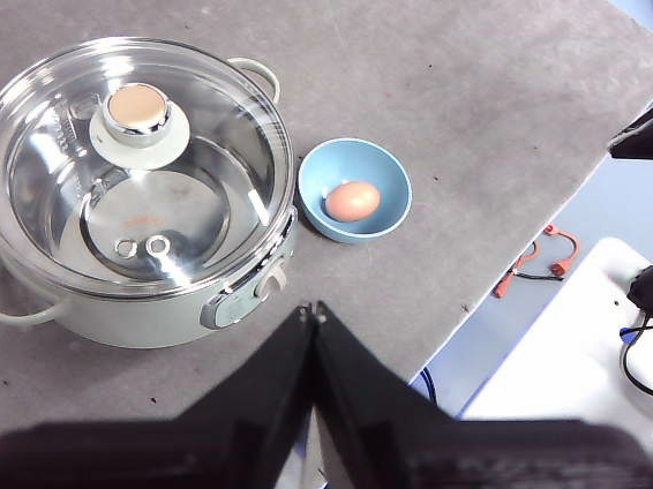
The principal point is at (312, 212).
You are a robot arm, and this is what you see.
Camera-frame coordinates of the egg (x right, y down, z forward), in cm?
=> (4.1, -1.2, 54.0)
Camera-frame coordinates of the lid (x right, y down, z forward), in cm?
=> (-13.1, -3.5, 38.6)
